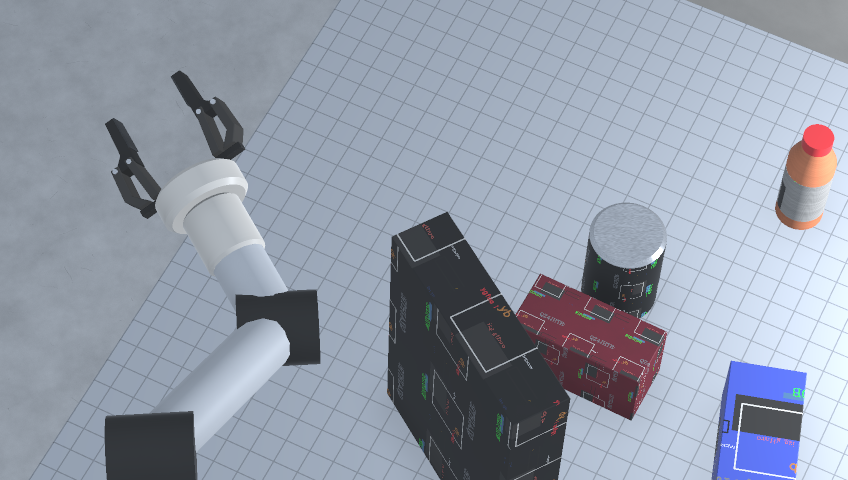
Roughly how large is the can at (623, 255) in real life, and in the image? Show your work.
Physical size ~ 10.3 cm
Opposite edges: (614, 306), (634, 203)
Size in the image = sqrt((634 - 614)**2 + (306 - 203)**2) = 105 px
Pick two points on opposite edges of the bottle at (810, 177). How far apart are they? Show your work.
Physical size ~ 4.8 cm
Opposite edges: (784, 170), (831, 183)
Size in the image = sqrt((831 - 784)**2 + (183 - 170)**2) = 49 px
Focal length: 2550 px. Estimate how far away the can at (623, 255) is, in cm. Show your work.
Distance = focal length * physical size / size in the image = 2550 * 10.3 / 105 = 250.1 cm
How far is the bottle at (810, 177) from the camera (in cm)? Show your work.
Distance = focal length * physical size / size in the image = 2550 * 4.8 / 49 = 249.8 cm
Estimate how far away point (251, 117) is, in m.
3.72
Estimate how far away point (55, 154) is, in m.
3.67
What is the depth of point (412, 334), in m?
2.28
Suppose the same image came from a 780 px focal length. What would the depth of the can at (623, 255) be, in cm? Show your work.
Distance = focal length * physical size / size in the image = 780 * 10.3 / 105 = 76.5 cm
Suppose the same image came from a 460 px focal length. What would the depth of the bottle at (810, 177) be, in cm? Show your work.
Distance = focal length * physical size / size in the image = 460 * 4.8 / 49 = 45.1 cm
